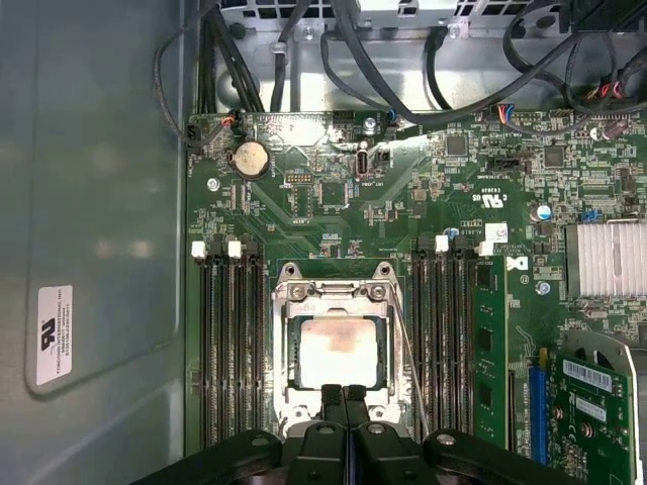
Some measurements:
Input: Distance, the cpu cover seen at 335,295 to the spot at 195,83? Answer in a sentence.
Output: The cpu cover seen at 335,295 and the spot at 195,83 are 16.3 cm apart.
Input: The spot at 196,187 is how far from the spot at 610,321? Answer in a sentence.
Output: The distance separating the spot at 610,321 and the spot at 196,187 is roughly 25.7 cm.
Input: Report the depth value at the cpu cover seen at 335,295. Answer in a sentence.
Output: The distance between the lens and the cpu cover seen at 335,295 is 23.1 cm.
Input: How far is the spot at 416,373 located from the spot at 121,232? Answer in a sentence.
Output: The vector from the spot at 416,373 to the spot at 121,232 has a length of 17.1 cm.
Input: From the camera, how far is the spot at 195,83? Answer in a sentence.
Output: The spot at 195,83 lies at roughly 25.8 cm from the camera.
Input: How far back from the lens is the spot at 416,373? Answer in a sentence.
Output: From the look of it, the spot at 416,373 is 22.9 cm from the camera.
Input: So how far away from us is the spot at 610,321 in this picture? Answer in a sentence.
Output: The spot at 610,321 appears at a camera distance of 23.2 cm.
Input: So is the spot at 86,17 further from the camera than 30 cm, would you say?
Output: No
